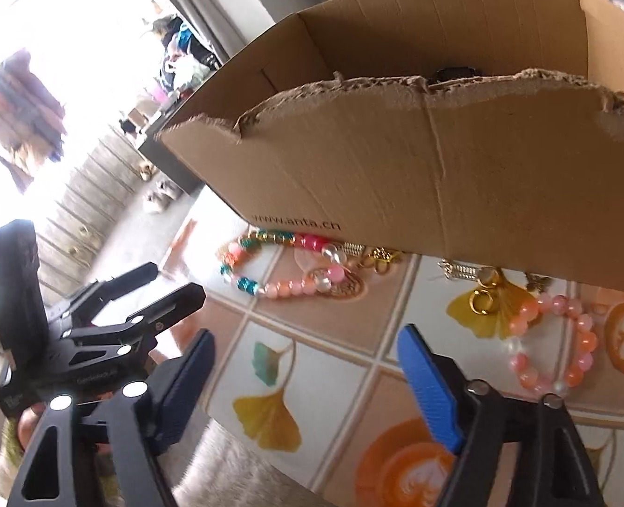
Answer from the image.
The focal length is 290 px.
Comparing how far point 492,316 and point 346,372 are from the camera, the nearer is point 492,316.
A string stretched from point 122,64 to point 161,119 would measure 134.8 cm.
From where the picture was taken, point 122,64 is about 160.8 cm away.
The camera's distance to point 452,55 comes out to 20.4 cm.
In this image, the depth of point 161,119 is roughly 114.6 cm.
The depth at point 98,274 is 163.0 cm.
